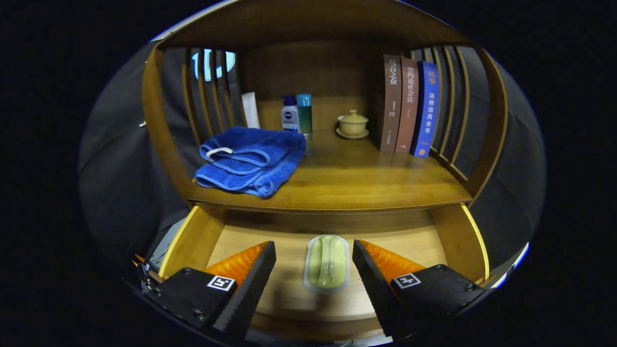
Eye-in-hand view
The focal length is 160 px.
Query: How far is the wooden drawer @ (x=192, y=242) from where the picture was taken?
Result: ~20.8 cm.
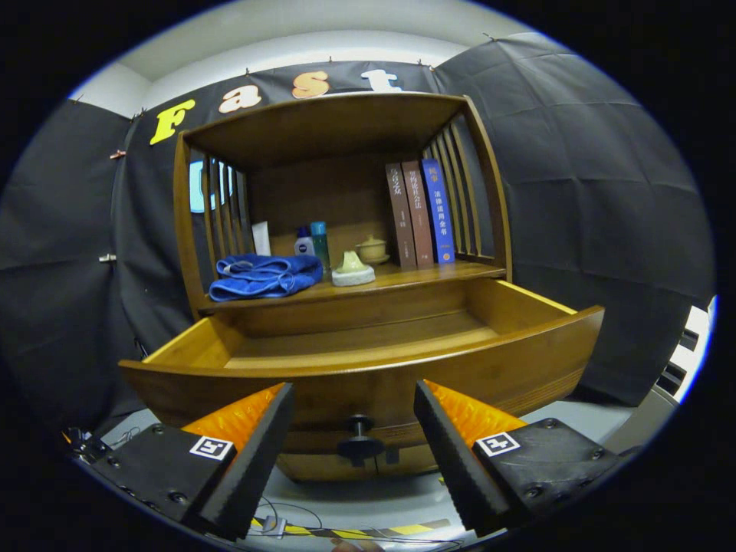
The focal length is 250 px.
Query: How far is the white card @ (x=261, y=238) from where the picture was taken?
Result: ~61.2 cm.
